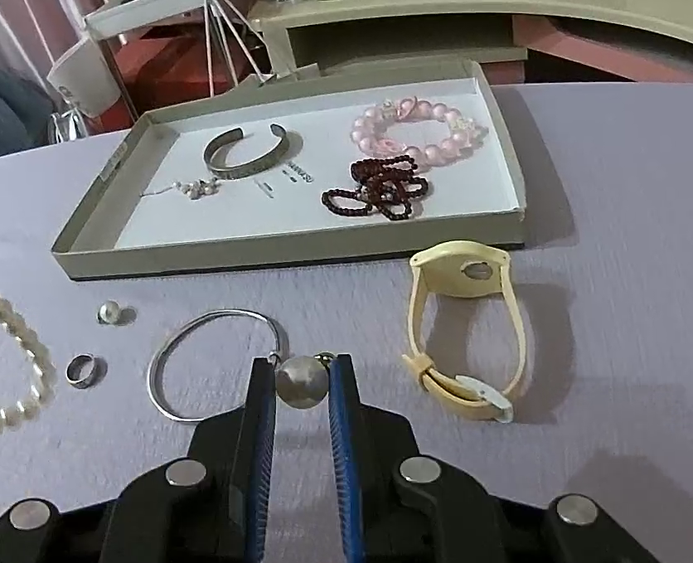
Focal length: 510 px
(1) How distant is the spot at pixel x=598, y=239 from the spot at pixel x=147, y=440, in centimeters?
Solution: 25.9 centimeters
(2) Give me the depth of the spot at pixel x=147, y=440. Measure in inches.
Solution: 8.9 inches
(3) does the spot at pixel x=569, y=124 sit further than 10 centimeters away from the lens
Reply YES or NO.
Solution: YES
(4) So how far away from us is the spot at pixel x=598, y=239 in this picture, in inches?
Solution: 10.3 inches
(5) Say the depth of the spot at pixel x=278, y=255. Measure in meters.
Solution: 0.283 meters
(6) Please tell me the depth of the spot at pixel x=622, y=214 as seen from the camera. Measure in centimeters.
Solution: 27.1 centimeters
